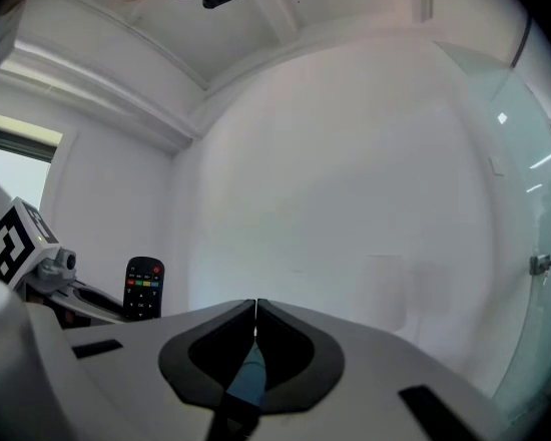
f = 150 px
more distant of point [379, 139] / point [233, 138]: point [233, 138]
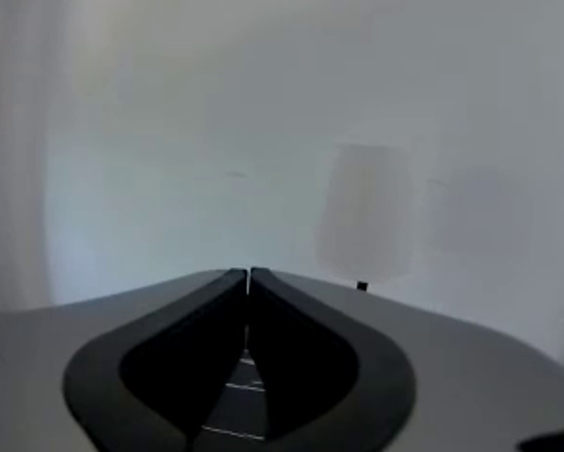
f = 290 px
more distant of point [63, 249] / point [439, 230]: point [63, 249]
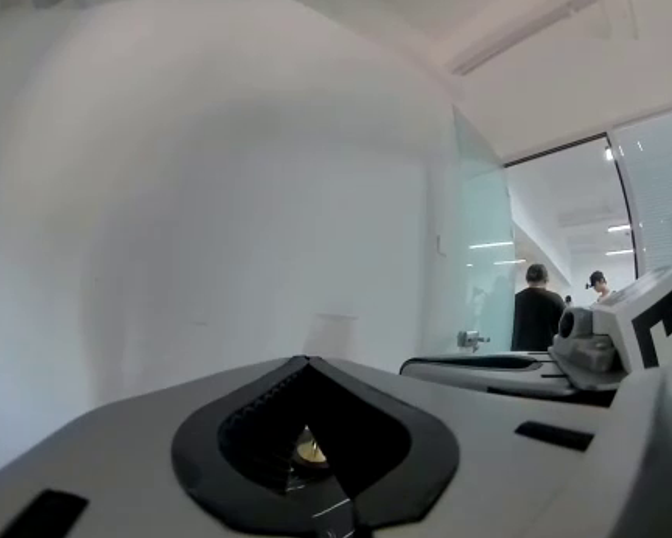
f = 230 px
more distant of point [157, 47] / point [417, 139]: point [417, 139]
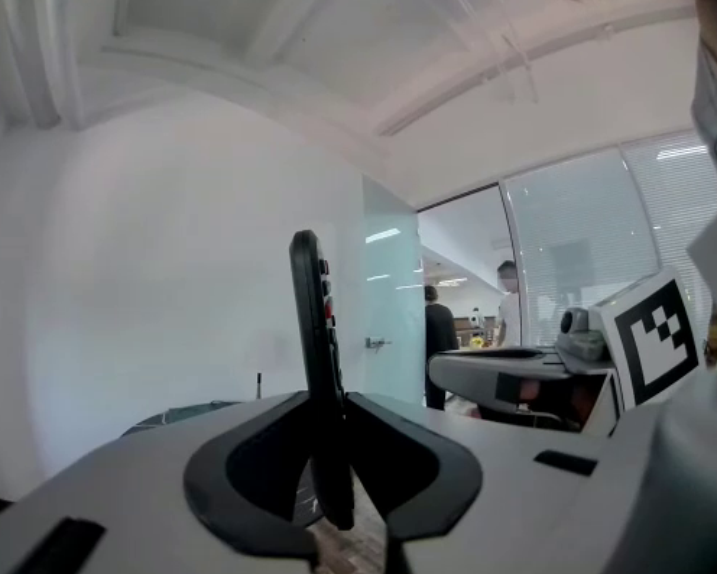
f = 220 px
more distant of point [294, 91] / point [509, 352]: point [294, 91]
